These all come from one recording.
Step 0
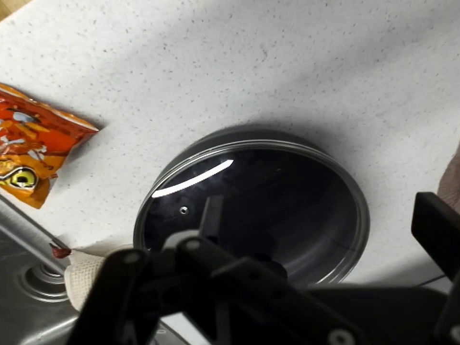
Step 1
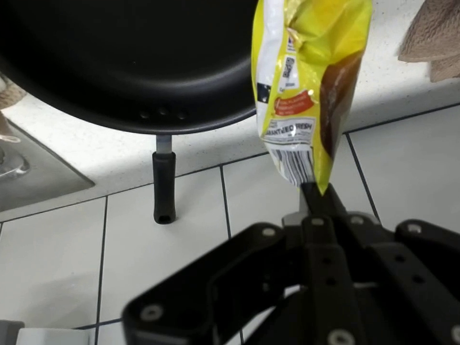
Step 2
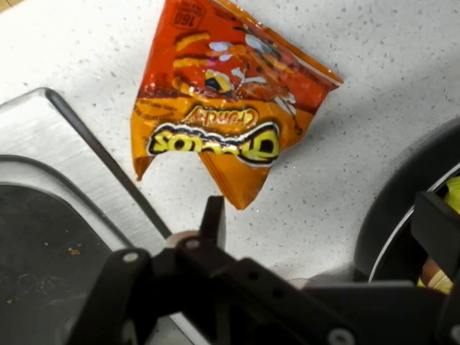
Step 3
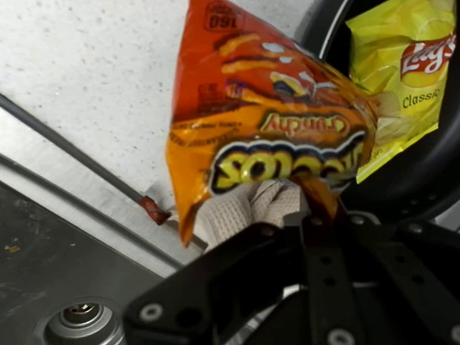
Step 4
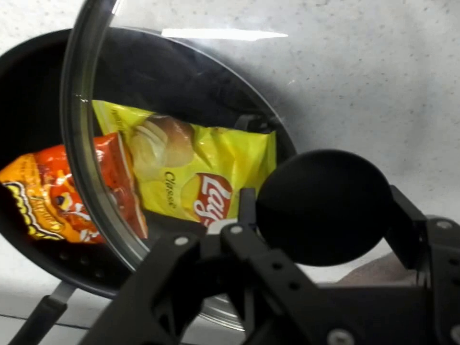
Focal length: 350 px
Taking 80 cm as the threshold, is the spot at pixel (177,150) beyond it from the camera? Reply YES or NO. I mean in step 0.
NO
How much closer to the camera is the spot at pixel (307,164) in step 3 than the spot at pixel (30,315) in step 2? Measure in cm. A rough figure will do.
35 cm
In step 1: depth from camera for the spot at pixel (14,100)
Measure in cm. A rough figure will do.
35 cm
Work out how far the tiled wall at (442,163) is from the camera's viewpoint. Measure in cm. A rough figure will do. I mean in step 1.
46 cm
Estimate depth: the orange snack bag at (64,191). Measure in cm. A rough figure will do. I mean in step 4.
30 cm
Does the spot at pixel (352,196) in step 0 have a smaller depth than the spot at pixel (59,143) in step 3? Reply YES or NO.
NO
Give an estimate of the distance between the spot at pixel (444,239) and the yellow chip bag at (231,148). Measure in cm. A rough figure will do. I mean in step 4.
19 cm
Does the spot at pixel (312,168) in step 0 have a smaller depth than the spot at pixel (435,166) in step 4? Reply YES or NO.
NO
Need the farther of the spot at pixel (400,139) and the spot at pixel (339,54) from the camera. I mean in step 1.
the spot at pixel (400,139)
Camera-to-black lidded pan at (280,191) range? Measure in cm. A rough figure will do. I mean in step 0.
44 cm
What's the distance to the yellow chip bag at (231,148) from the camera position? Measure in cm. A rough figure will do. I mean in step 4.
28 cm
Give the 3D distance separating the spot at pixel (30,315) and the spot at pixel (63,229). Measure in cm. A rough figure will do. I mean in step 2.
15 cm
